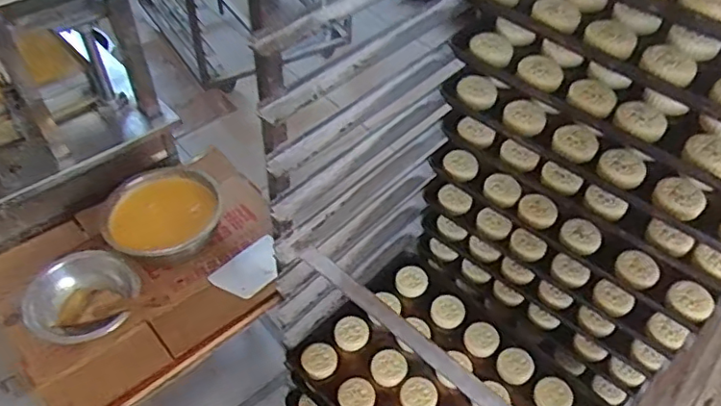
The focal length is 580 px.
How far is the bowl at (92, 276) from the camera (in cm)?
102.4
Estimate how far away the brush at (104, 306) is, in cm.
101.2
